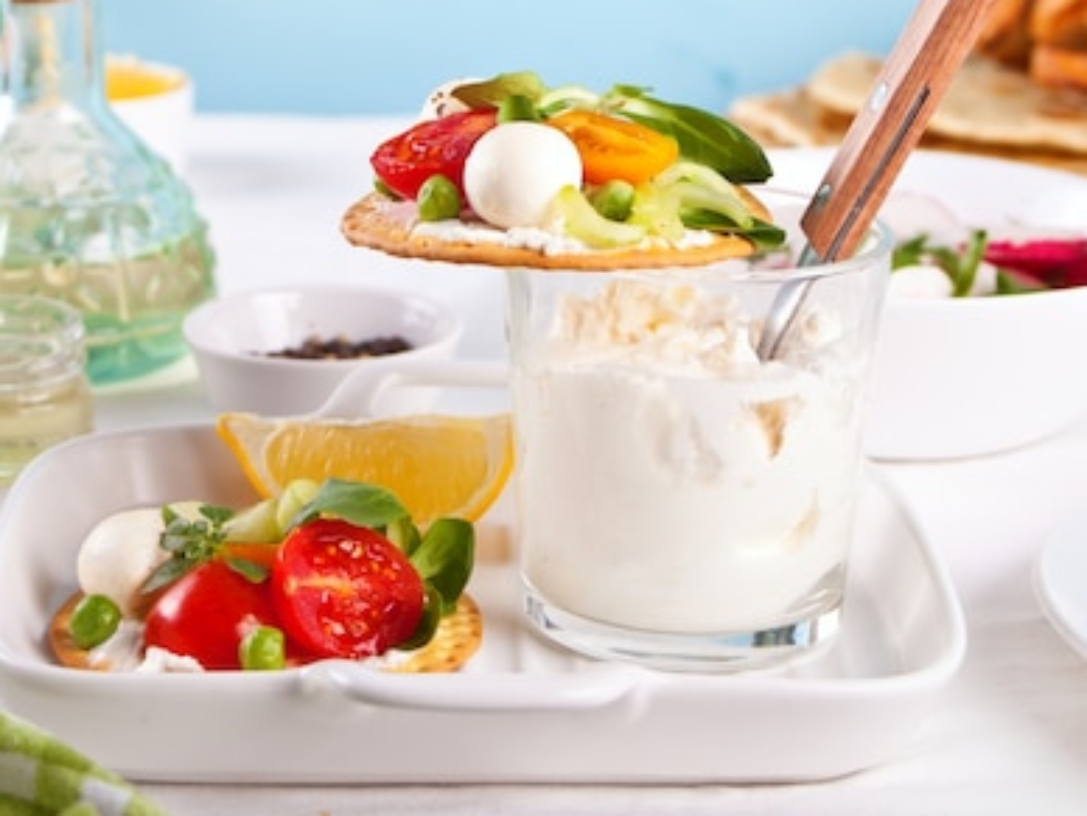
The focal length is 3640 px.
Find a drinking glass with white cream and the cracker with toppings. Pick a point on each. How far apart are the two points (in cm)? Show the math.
Drinking glass with white cream: at (687, 455), depth: about 79.1 cm
Cracker with toppings: at (564, 180), depth: about 78.2 cm
Difference in the image plane: about 6.5 cm
Depth difference = 79.1 - 78.2 = 0.9 cm
Total distance = sqrt(difference in the image plane^2 + depth difference^2) = sqrt(6.5^2 + 0.9^2) = 6.6 cm
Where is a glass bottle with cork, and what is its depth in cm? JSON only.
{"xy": [40, 141], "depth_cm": 102.7}
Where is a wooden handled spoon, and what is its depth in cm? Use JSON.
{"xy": [906, 88], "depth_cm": 80.5}
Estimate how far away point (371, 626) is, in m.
0.79
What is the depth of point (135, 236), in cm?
103.0
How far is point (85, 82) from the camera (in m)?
1.03
